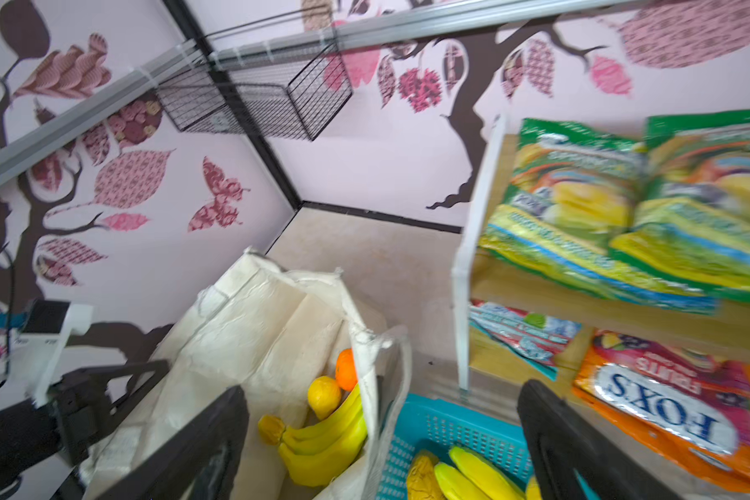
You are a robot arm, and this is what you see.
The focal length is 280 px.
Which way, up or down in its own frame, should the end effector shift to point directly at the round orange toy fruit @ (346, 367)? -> Down.
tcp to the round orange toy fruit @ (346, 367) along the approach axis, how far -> 28.2 centimeters.
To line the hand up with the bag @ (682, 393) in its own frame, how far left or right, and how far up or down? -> 27.4 centimeters right, 14.5 centimeters down.
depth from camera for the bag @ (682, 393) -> 25.4 centimeters.
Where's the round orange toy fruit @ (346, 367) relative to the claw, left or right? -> Left.
